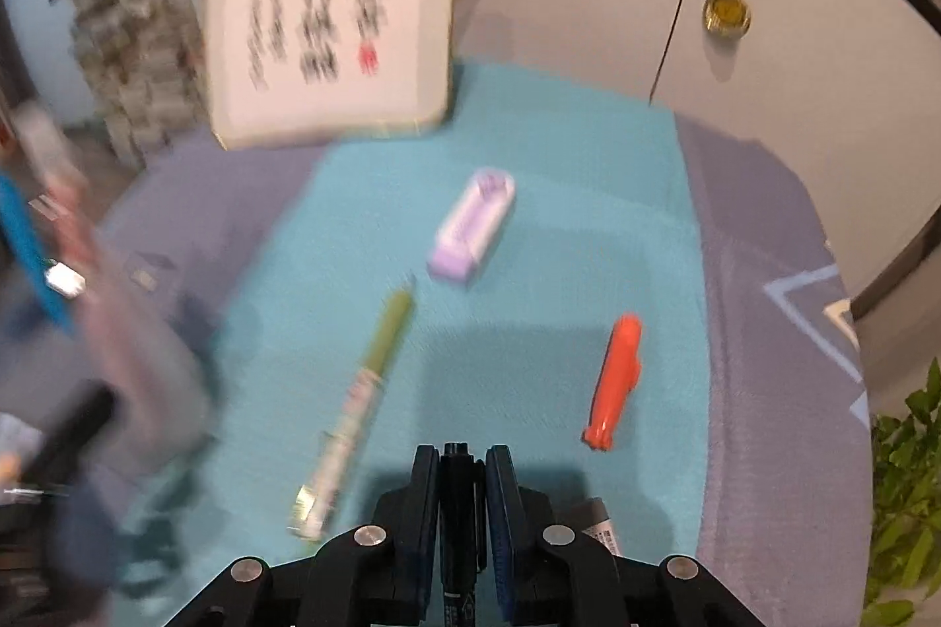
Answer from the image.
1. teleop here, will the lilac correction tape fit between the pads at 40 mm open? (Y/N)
Y
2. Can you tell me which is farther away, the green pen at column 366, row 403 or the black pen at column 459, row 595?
the green pen
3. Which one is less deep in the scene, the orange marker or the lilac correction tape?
the orange marker
